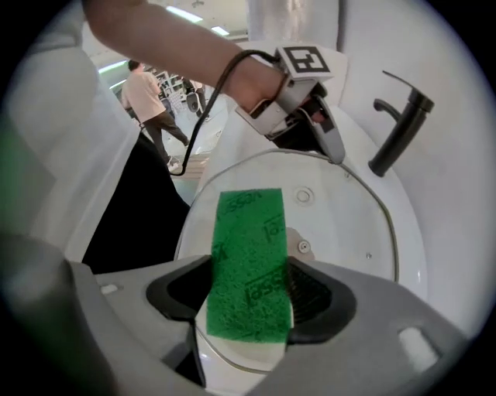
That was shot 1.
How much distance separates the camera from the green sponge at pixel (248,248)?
~0.092 m.
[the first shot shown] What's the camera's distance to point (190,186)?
~1.394 m.
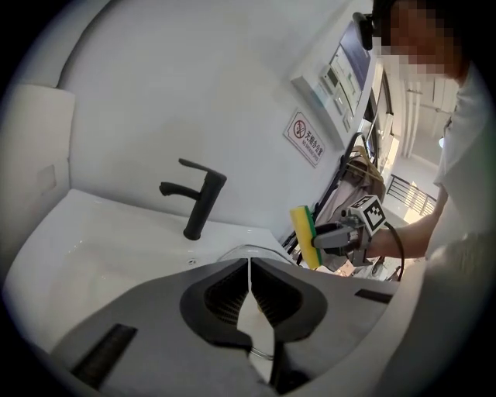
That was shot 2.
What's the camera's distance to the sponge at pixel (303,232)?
~0.231 m.
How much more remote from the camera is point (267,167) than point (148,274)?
~0.202 m.
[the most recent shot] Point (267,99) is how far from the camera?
~0.285 m.
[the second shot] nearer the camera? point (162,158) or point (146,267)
Point (146,267).
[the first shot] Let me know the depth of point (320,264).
~0.061 m.
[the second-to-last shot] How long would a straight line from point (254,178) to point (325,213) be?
~0.207 m.
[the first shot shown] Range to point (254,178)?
~0.329 m.
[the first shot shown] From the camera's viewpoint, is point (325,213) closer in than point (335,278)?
No.
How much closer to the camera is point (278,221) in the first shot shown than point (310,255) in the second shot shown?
0.130 m.
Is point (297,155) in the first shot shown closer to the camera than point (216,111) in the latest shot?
No.
